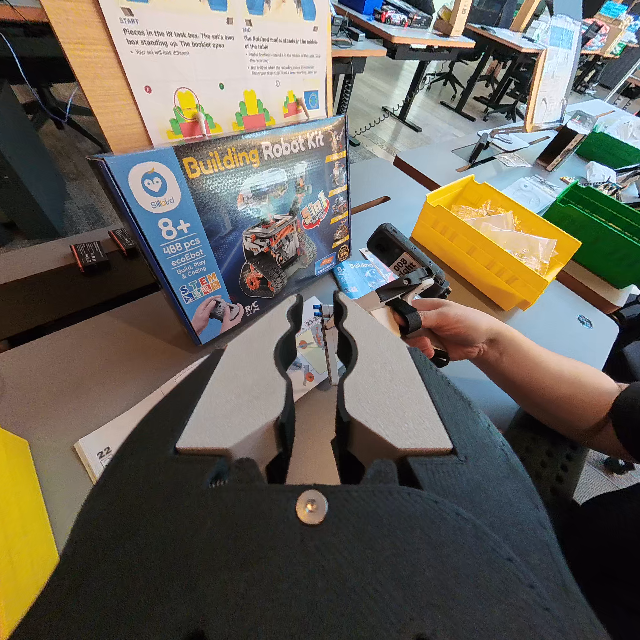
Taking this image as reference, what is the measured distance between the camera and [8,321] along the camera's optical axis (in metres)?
0.355

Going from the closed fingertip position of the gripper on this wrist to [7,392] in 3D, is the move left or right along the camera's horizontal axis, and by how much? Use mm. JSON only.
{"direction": "left", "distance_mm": 362}

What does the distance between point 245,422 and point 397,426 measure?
1.55 inches

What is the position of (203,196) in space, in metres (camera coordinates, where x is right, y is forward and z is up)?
(-0.127, 0.293, 0.135)

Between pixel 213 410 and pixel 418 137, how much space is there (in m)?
3.605

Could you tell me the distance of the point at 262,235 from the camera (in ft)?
1.189

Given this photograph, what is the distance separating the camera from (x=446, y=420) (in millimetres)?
70

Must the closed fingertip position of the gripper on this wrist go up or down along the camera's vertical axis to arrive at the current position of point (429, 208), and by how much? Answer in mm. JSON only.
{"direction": "up", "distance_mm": 221}

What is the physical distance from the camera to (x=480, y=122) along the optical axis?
3.590 meters

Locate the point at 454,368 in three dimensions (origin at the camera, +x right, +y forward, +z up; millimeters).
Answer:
(227, 454, -81)

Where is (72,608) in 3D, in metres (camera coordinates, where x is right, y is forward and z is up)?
(-0.036, 0.040, -0.042)

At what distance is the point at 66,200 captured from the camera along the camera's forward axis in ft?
4.648

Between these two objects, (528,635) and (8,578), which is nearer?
(528,635)

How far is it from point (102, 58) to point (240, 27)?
158 millimetres

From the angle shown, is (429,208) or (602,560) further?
(429,208)

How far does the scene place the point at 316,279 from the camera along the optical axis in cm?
50.6

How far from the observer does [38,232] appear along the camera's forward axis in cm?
124.1

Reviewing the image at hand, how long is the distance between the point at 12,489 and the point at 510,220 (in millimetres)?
860

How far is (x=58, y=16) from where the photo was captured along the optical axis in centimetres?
22.8

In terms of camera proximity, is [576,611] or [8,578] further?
[8,578]

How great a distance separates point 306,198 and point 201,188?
150 mm

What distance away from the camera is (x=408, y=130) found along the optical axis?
2941mm

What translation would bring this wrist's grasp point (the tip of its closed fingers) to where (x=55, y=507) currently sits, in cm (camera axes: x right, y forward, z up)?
(-26.2, 11.4, -20.1)

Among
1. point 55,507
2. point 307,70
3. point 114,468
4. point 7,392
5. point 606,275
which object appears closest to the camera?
point 114,468

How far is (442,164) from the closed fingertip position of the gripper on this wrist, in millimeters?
1023

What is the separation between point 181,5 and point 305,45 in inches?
6.57

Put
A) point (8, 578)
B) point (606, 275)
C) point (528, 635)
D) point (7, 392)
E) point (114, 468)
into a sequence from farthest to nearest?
1. point (606, 275)
2. point (7, 392)
3. point (8, 578)
4. point (114, 468)
5. point (528, 635)
